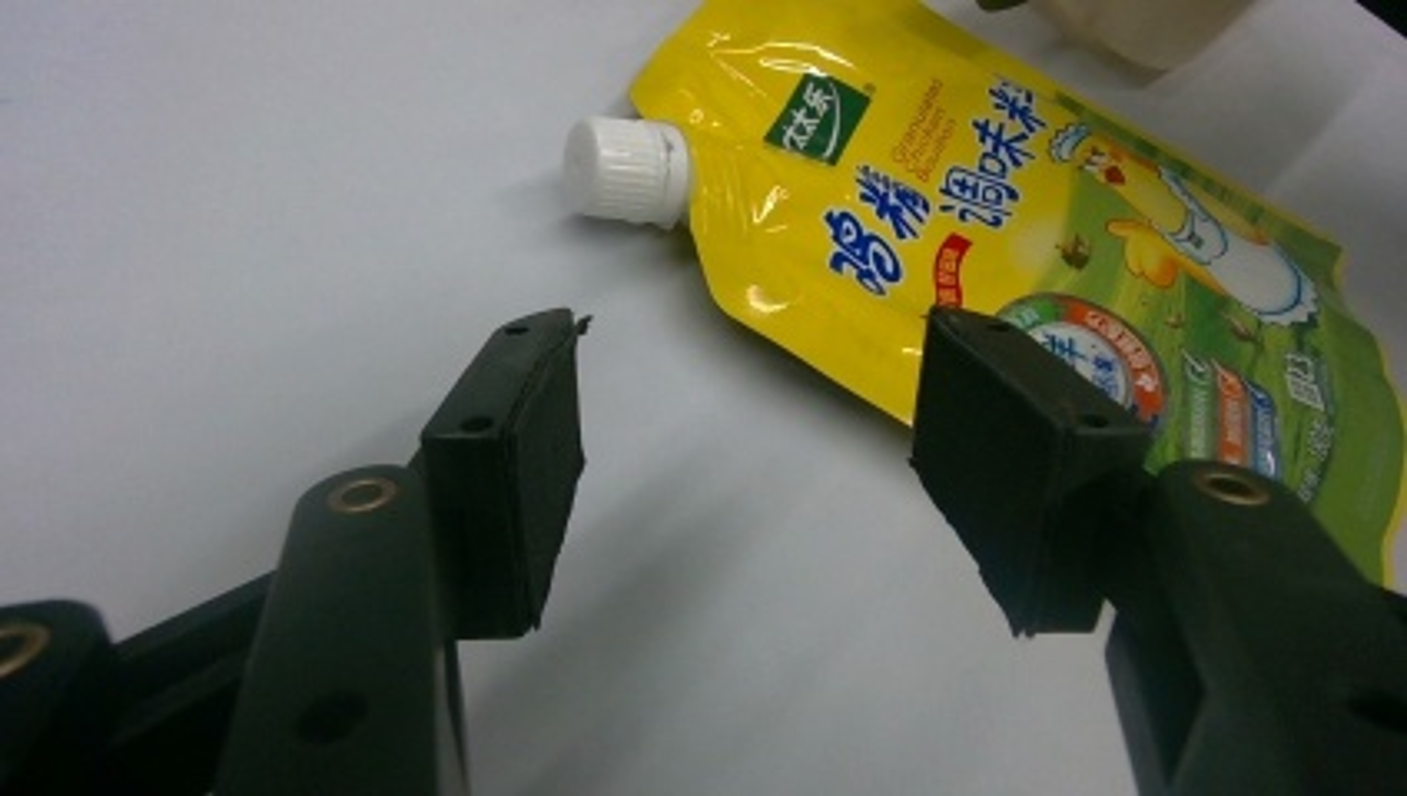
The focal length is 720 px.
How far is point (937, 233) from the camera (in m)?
0.179
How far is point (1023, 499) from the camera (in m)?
0.082
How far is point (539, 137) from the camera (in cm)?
17.0
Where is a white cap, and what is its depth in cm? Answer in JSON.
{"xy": [628, 157], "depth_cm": 14.3}
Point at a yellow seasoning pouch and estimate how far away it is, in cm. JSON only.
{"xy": [900, 180], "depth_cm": 18.6}
